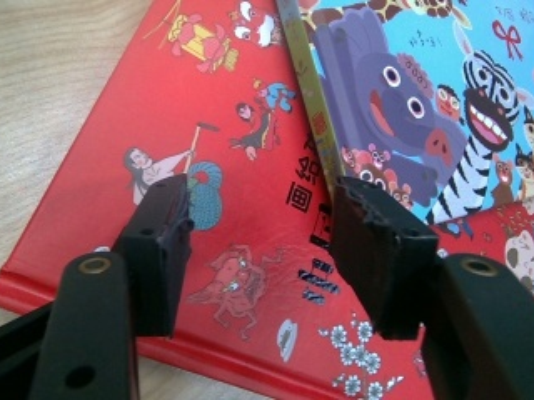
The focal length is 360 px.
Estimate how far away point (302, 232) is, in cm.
12.5
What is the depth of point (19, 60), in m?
0.111
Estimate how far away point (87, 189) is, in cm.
10.1
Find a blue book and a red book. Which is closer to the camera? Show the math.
Blue book: at (454, 109), depth: about 15.2 cm
Red book: at (204, 165), depth: about 11.6 cm
Compare the depths: 11.6 < 15.2
Closer to the camera: red book
